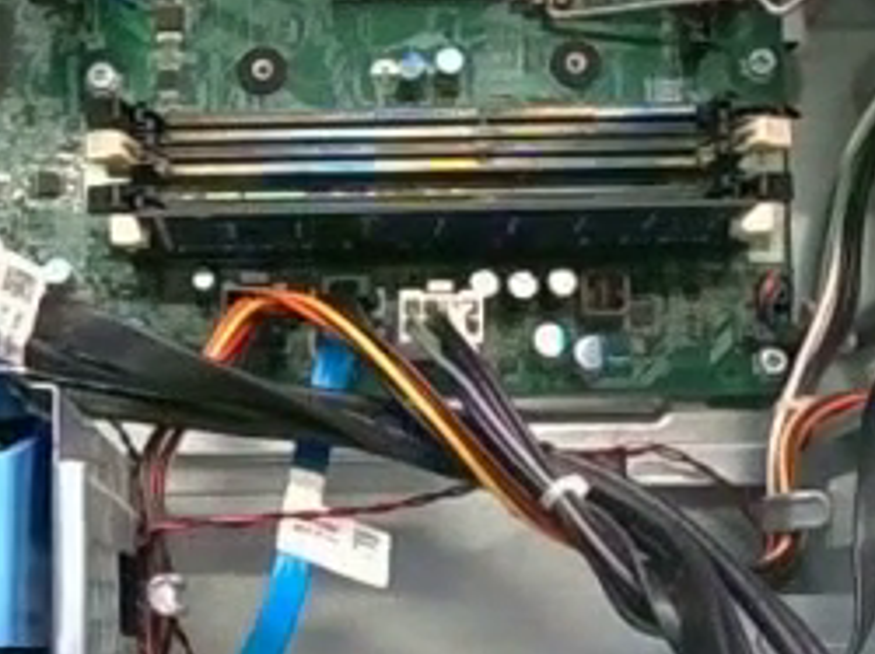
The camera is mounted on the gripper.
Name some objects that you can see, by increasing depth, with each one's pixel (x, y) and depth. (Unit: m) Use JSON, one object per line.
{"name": "black cable bundle", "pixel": [110, 365], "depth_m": 0.263}
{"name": "yellow cable", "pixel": [407, 386], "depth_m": 0.273}

